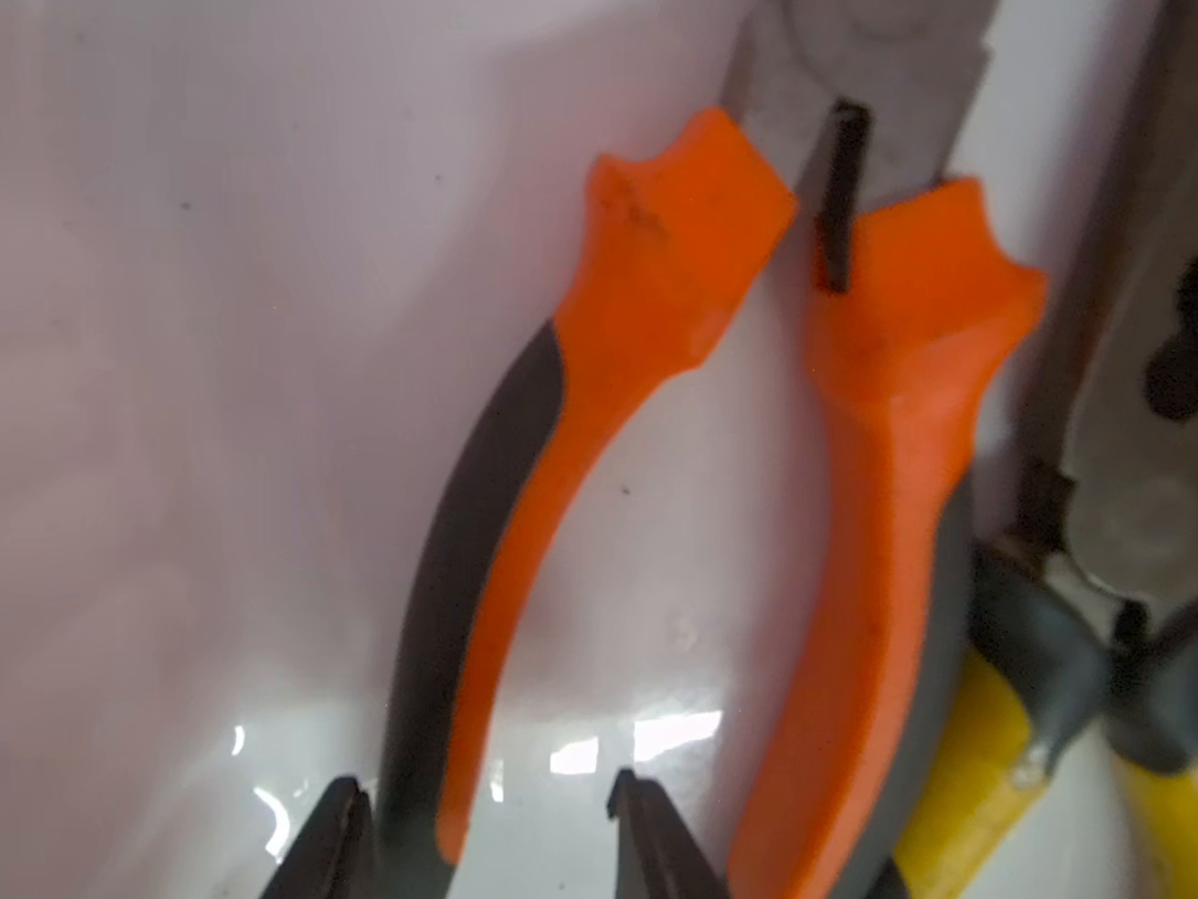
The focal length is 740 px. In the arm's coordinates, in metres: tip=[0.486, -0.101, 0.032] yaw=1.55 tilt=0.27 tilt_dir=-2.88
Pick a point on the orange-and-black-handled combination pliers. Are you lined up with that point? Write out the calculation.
Orange-and-black-handled combination pliers: pixel (891, 408)
Spot straight below the gripper: (522, 730)
Offset right in the image ≈ 0.040 m
Offset up in the image ≈ 0.050 m
Image right, in the arm's axes = (cos(yaw), sin(yaw)) = (cos(1.55), sin(1.55)) = (0.021, 1.000)
Image up, in the arm's axes = (-sin(yaw), cos(yaw)) = (-1.000, 0.021)
Move = offset right × image right + offset up × image up = 0.040 × (0.021, 1.000) + 0.050 × (-1.000, 0.021) = (-0.049, 0.041) m
Goal = tip + move = (0.486, -0.101) + (-0.049, 0.041) = (0.437, -0.060) m
Length of the move = √((-0.049)² + 0.041²) = 0.064 m
Lined up (within 0.02 m)? 0.064 ≥ 0.02, so no
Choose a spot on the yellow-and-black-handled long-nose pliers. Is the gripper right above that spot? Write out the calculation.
Yellow-and-black-handled long-nose pliers: pixel (1167, 388)
Spot straight below the gripper: (522, 730)
Offset right in the image ≈ 0.076 m
Offset up in the image ≈ 0.050 m
Image right, in the arm's axes = (cos(yaw), sin(yaw)) = (cos(1.55), sin(1.55)) = (0.021, 1.000)
Image up, in the arm's axes = (-sin(yaw), cos(yaw)) = (-1.000, 0.021)
Move = offset right × image right + offset up × image up = 0.076 × (0.021, 1.000) + 0.050 × (-1.000, 0.021) = (-0.048, 0.077) m
Goal = tip + move = (0.486, -0.101) + (-0.048, 0.077) = (0.438, -0.024) m
Length of the move = √((-0.048)² + 0.077²) = 0.091 m
Lined up (within 0.02 m)? 0.091 ≥ 0.02, so no
